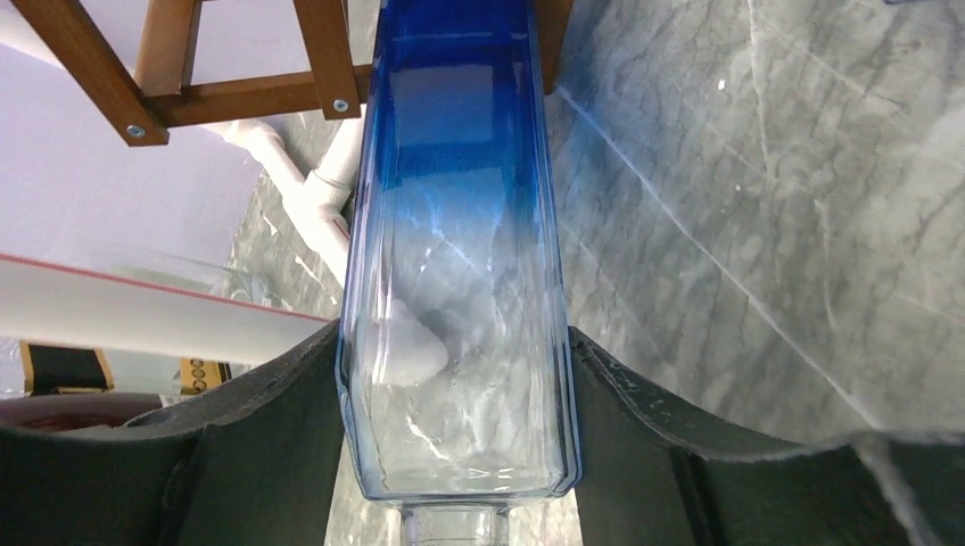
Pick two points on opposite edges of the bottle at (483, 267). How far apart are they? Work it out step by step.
Physical span ≈ 5.8 cm
Edges: (348, 282), (558, 260)
Apparent span = √((558 − 348)² + (282 − 260)²) = 211 px
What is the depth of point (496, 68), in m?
0.17
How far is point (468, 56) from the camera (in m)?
0.17
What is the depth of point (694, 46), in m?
0.22
